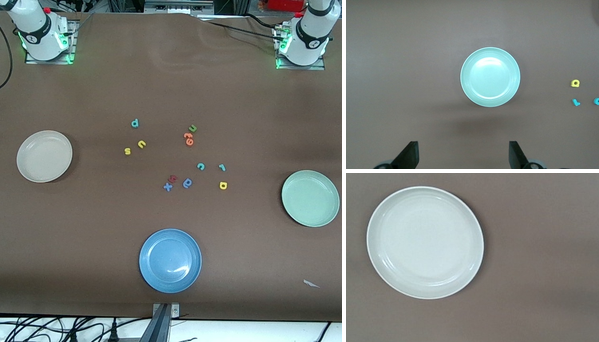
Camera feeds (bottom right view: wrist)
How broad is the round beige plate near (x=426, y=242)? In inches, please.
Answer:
Looks like 7.9 inches.
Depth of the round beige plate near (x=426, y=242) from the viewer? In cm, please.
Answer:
54.6 centimeters from the camera.
